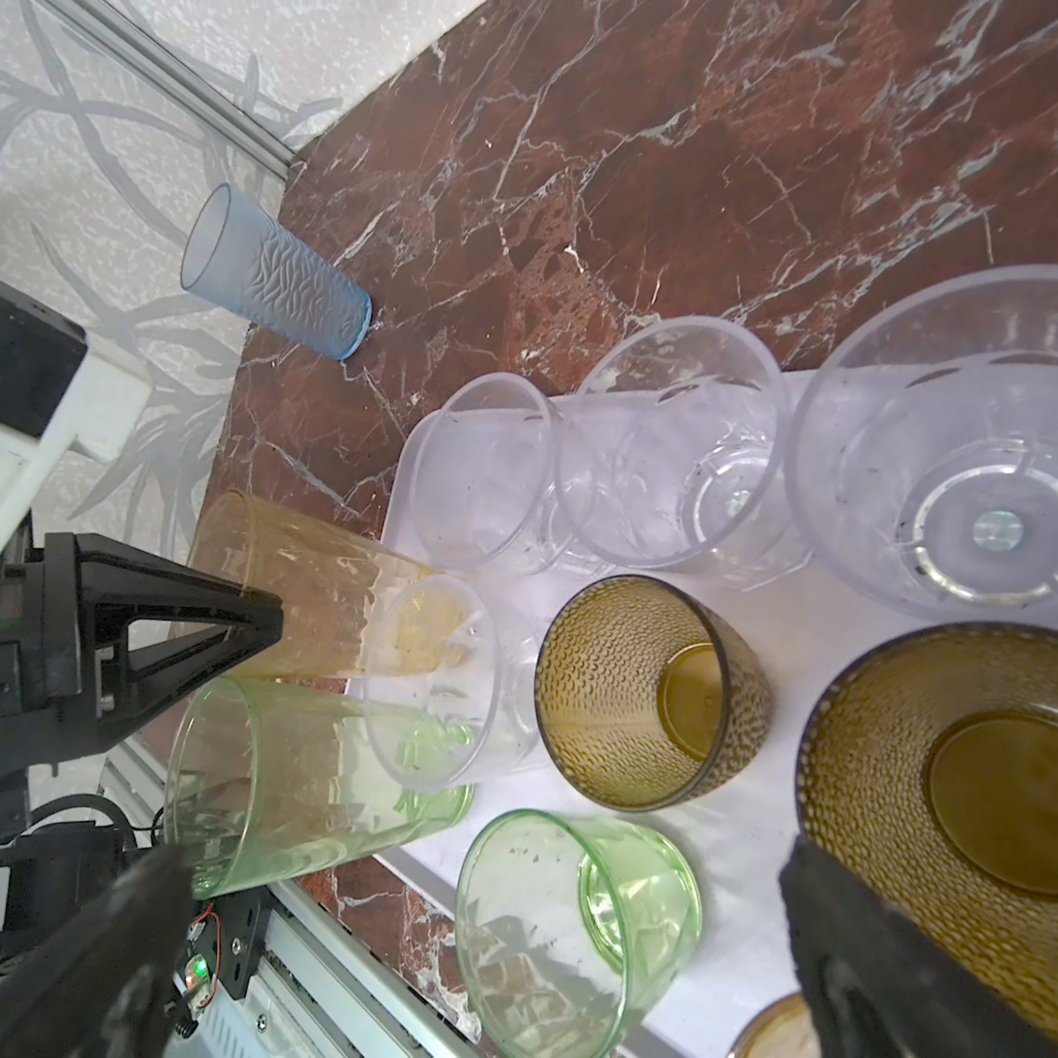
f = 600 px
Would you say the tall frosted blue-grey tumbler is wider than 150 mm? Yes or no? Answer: no
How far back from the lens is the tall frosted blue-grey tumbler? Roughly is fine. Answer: I'd say 458 mm.
